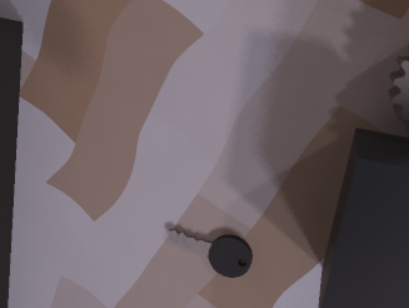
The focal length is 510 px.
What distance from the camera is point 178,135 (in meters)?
0.233

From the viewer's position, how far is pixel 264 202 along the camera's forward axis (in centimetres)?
23.0

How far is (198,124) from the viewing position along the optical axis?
0.229 meters

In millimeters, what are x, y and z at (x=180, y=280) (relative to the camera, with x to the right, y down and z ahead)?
(-12, 63, 253)

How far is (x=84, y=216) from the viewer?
0.845ft

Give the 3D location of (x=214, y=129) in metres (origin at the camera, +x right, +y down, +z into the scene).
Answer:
(0.004, -0.011, 0.227)

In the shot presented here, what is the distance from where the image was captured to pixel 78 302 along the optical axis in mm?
273

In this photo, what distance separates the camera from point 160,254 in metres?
0.252

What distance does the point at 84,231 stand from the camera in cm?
26.0

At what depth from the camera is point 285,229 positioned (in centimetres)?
23.1

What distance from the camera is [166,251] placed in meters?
0.251
